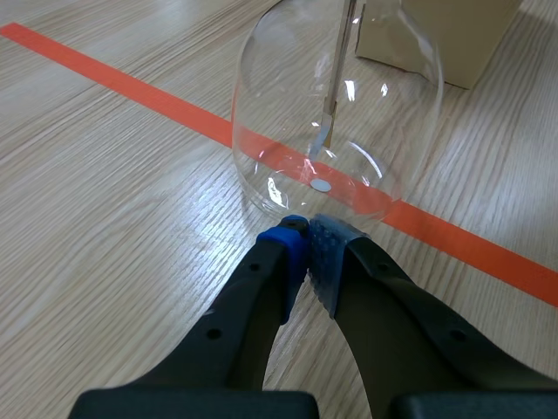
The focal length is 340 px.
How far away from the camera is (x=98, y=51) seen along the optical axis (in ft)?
0.908

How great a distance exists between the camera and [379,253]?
9.7cm

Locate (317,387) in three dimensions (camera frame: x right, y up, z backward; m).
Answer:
(0.014, -0.068, -0.136)

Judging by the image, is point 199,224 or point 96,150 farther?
point 96,150

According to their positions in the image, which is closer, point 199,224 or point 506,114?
point 199,224

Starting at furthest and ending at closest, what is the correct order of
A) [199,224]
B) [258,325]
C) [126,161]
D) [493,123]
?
[493,123], [126,161], [199,224], [258,325]

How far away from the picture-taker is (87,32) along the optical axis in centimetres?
29.4

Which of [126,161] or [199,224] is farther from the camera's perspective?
[126,161]

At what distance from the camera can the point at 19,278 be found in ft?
0.525

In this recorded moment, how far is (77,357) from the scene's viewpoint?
0.141 meters

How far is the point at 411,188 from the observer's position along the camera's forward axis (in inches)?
7.88

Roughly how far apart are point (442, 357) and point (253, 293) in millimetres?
41

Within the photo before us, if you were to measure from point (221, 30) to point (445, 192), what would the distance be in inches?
9.23

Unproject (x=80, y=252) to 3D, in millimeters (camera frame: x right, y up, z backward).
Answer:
(-100, -18, -169)

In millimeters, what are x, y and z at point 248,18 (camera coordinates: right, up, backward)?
(-31, 182, -313)

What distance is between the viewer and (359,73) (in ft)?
0.882

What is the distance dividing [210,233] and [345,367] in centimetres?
9.1

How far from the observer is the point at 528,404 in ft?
0.145

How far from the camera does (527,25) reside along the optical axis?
1.059ft

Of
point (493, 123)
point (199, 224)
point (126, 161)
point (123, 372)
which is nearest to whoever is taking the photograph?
point (123, 372)

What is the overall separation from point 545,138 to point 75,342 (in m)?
0.298

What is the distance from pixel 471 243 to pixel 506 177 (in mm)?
60

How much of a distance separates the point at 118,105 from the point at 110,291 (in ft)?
0.467
